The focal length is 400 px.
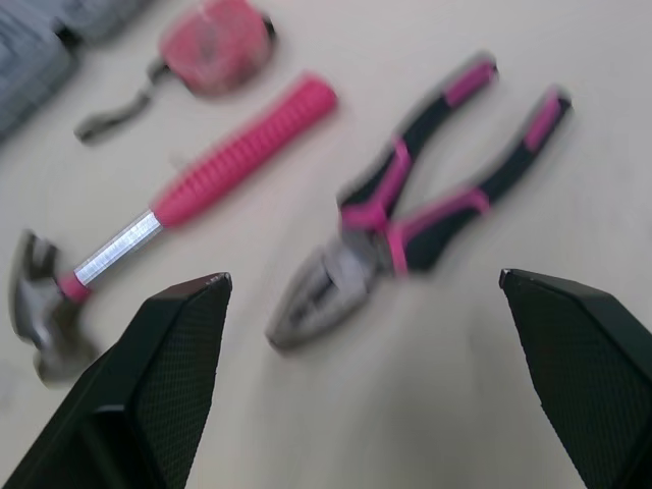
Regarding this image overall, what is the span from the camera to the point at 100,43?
25.8 cm

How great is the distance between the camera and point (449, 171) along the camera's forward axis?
6.83 inches

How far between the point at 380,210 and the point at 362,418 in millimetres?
75

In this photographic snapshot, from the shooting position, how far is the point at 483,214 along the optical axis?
15.8 centimetres

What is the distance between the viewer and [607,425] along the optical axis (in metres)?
0.064

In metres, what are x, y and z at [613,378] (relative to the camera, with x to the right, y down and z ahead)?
(0.044, 0.021, 0.062)

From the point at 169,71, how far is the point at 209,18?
38mm

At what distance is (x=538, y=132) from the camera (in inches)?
6.23

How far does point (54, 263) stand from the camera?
0.192m

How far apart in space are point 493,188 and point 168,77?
0.635ft

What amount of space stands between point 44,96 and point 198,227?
153mm

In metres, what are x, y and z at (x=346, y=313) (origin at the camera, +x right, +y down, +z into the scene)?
(0.007, 0.026, 0.153)

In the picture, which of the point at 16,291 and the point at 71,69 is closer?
the point at 16,291

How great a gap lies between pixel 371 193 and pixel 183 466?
116 mm

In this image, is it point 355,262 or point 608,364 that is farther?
point 355,262

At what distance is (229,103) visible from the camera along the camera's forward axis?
217 mm

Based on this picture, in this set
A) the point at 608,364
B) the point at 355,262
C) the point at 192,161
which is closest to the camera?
the point at 608,364

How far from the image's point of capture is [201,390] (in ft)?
0.257

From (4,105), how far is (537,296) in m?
0.294

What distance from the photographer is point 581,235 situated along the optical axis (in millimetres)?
151

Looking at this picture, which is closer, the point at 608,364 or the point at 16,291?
the point at 608,364

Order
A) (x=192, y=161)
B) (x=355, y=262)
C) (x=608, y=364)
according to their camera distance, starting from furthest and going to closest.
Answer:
(x=192, y=161) > (x=355, y=262) > (x=608, y=364)

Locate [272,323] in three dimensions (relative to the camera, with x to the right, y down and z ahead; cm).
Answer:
(-2.3, 3.1, 16.1)
